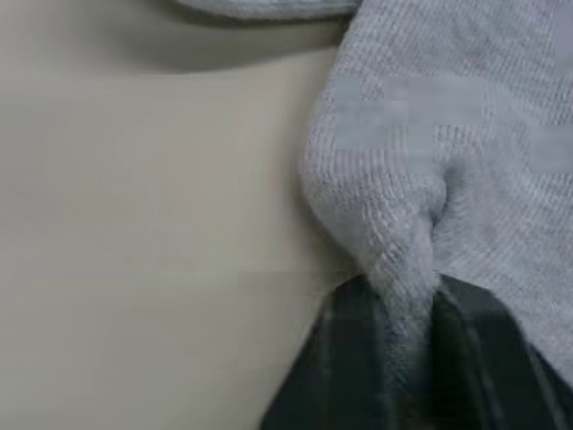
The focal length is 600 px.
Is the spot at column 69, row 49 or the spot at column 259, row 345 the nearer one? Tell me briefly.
Going with the spot at column 259, row 345.

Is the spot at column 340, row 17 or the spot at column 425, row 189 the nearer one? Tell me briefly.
Going with the spot at column 425, row 189.

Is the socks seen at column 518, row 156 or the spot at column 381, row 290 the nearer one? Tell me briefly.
Going with the spot at column 381, row 290.

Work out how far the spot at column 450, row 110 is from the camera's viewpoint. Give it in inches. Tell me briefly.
Approximately 4.2 inches.

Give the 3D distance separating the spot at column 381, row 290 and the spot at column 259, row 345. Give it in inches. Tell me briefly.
~0.8 inches

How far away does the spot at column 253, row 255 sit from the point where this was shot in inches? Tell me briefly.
Maybe 3.9 inches.

